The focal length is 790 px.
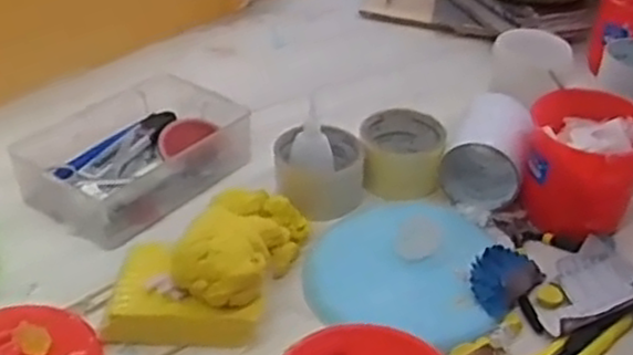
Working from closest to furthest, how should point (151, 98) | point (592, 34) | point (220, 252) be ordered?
1. point (220, 252)
2. point (151, 98)
3. point (592, 34)

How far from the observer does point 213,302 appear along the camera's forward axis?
61.6 centimetres

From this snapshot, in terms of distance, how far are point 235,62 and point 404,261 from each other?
1.405ft

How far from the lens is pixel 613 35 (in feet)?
3.198

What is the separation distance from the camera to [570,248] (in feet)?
2.468

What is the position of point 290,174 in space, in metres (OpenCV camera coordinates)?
(-0.024, -0.003, 0.783)

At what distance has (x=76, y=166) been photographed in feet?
2.687

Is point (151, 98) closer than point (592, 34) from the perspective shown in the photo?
Yes

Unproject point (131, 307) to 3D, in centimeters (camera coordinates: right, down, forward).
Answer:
(-14.3, 10.3, 63.5)

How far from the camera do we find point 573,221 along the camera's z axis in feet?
2.450

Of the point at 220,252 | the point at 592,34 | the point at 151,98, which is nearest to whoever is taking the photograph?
the point at 220,252

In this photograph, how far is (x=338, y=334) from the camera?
50.8 cm

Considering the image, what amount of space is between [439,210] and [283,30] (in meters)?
0.438

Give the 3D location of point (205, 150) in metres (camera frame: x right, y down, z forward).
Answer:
(-0.109, -0.026, 0.815)

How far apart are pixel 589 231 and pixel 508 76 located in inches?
8.17

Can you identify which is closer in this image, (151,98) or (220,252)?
(220,252)

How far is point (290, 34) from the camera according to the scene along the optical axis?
1087 mm

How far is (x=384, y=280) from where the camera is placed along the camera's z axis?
70.8 centimetres

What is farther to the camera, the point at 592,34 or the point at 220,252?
the point at 592,34

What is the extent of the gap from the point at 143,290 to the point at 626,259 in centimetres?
43.1

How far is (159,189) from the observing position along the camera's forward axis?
785mm

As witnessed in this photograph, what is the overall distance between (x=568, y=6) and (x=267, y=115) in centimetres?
56.7

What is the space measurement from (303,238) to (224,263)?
0.455ft
